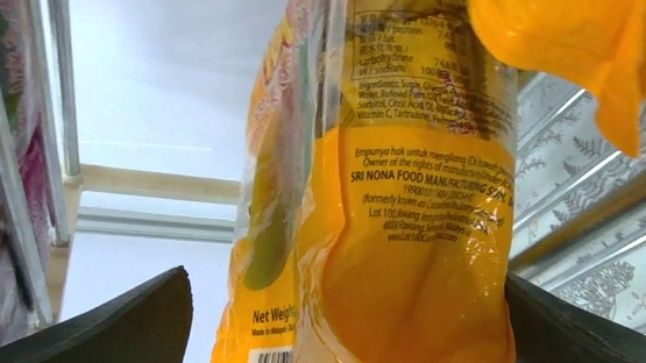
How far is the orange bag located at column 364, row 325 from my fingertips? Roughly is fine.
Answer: 2 inches
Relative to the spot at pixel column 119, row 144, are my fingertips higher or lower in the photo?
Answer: lower
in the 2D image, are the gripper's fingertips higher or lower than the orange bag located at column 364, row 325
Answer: higher
